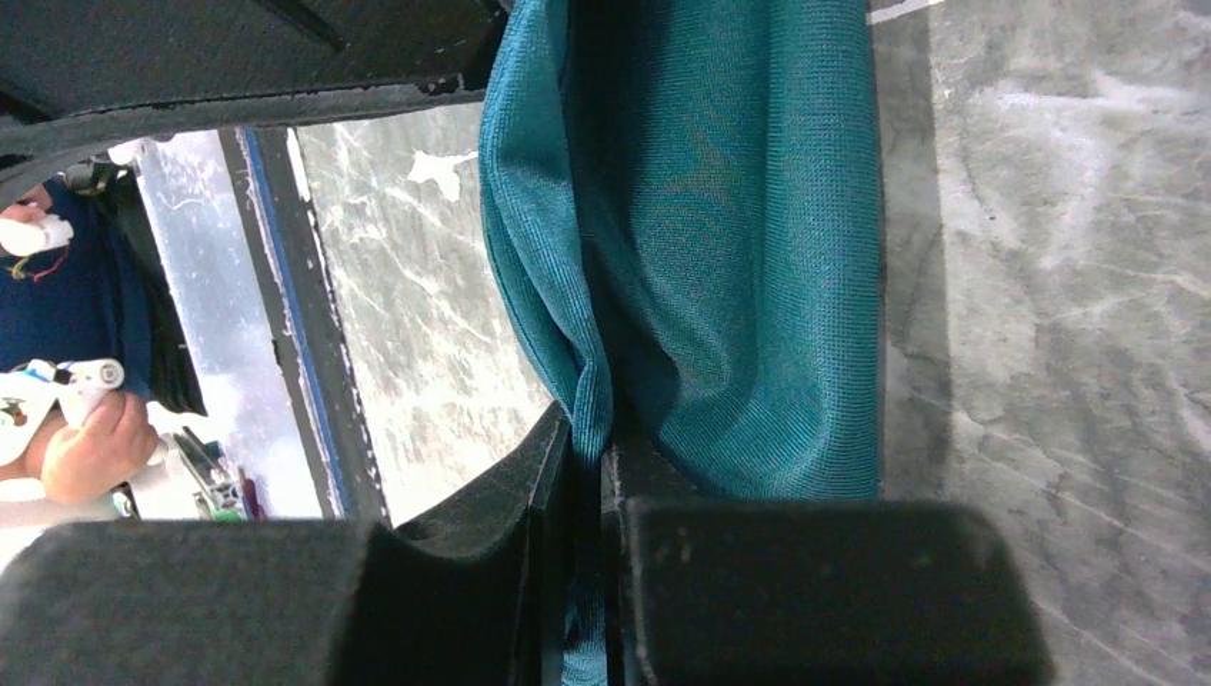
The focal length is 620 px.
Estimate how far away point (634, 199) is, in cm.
12.6
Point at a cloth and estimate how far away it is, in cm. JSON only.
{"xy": [679, 135], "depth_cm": 11.7}
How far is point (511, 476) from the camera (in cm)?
9.7
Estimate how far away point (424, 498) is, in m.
0.28
